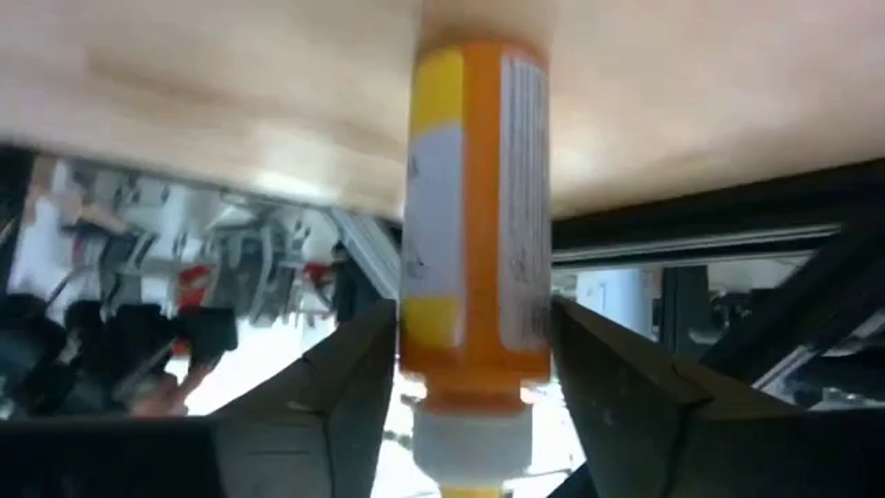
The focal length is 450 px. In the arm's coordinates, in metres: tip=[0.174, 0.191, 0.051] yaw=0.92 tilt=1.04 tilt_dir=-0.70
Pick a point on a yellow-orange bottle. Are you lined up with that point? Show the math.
Yellow-orange bottle: at (477, 208)
Going straight down, the gripper lands at: (497, 79)
Offset right in the image ≈ -0.004 m
Offset up in the image ≈ 0.022 m (measured parallel to the ground, though from here the point appears below the landing spot)
Image right, in the arm's axes = (cos(yaw), sin(yaw)) = (cos(0.92), sin(0.92)) = (0.606, 0.796)
Image up, in the arm's axes = (-sin(yaw), cos(yaw)) = (-0.796, 0.606)
Move = offset right × image right + offset up × image up = -0.004 × (0.606, 0.796) + 0.022 × (-0.796, 0.606) = (-0.020, 0.010) m
New position = tip + move = (0.174, 0.191) + (-0.020, 0.010) = (0.154, 0.201) m
Length of the move = √((-0.020)² + 0.010²) = 0.022 m
Lined up (within 0.02 m)? 0.022 ≥ 0.02, so no
